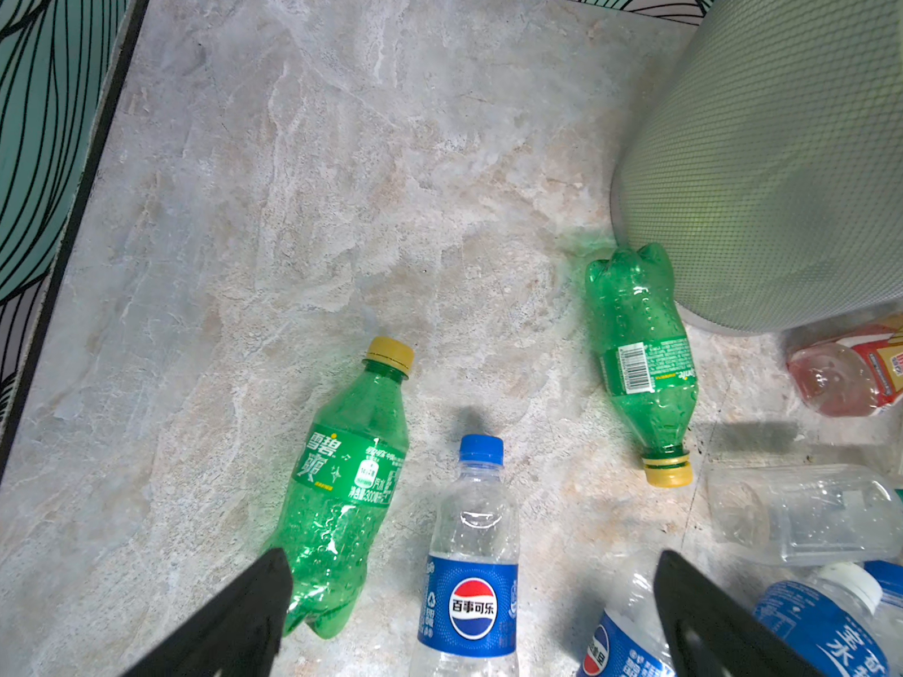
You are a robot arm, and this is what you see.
When laying out callouts, which side of the green plastic bottle near (350, 464), left or right, is nearer the gripper? -> right
Turned upside down, would this picture show the green plastic bottle near (350, 464) on the gripper's left? -> no
Sorting the green plastic bottle near (350, 464) and the Pepsi bottle near (470, 598) by pixel row counted from the top, largest first, which ends up first in the list: the green plastic bottle near (350, 464) or the Pepsi bottle near (470, 598)? -> the Pepsi bottle
